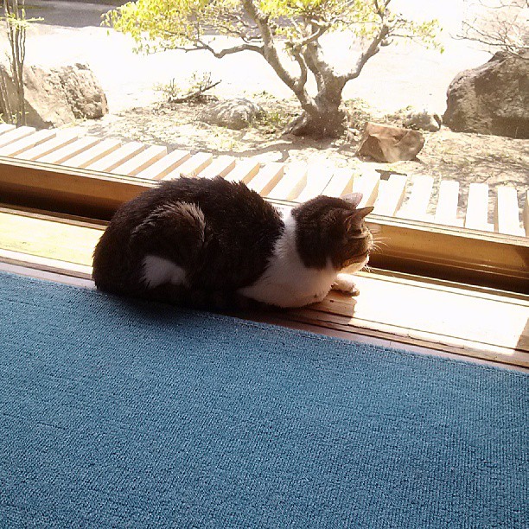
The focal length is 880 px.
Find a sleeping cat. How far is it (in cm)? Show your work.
Position in the image: (231, 246)
Edges: (96, 246), (371, 246)
Apparent size = 371 - 96 = 275 px
Actual size ≈ 41.0 cm
Distance = focal length × actual size / apparent size = 880 × 41.0 / 275 = 131.2 cm
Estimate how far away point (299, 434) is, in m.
1.155
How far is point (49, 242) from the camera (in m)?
1.545
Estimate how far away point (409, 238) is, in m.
1.470
